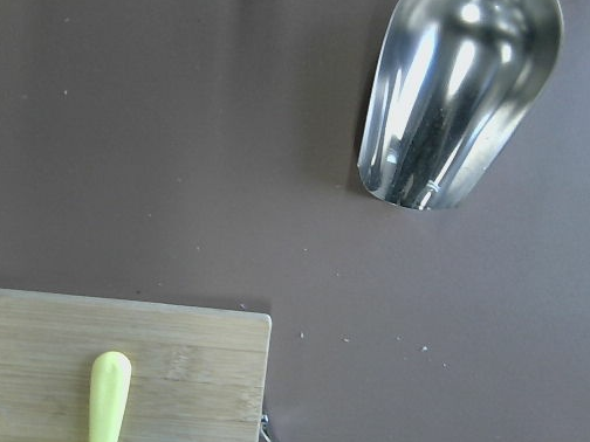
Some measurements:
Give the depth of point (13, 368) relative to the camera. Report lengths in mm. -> Around 314 millimetres
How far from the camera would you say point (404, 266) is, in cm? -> Around 35.1 centimetres
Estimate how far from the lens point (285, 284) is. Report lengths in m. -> Around 0.344 metres
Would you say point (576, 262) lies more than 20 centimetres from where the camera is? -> Yes
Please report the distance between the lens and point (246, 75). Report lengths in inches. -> Around 13.0 inches
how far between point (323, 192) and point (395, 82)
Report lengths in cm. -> Around 7.8 centimetres
